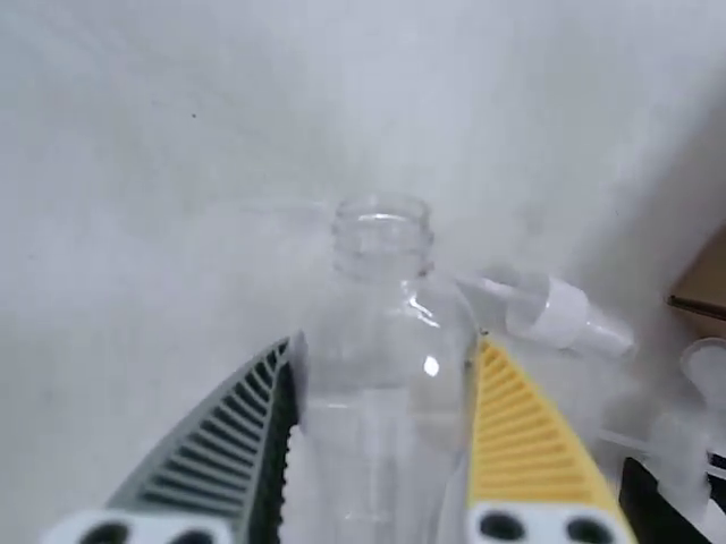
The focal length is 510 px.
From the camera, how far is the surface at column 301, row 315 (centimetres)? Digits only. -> 17.3
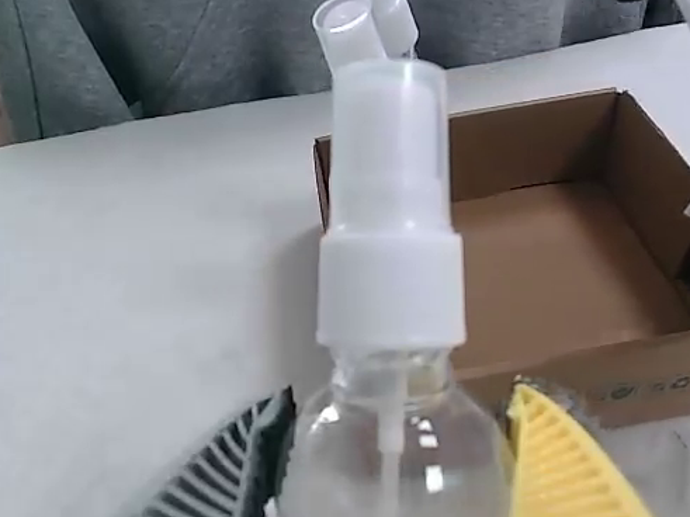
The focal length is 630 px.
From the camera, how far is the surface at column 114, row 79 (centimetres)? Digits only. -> 49.7
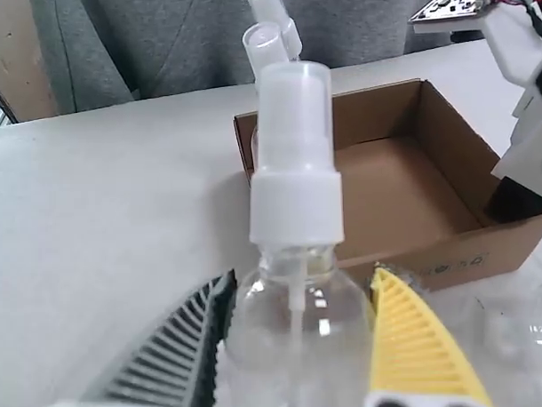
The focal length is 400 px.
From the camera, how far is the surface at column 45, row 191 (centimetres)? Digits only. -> 37.1
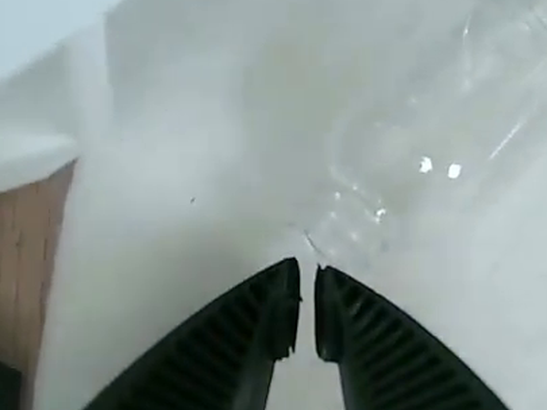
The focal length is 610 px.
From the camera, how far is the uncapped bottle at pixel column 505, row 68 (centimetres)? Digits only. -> 18.1
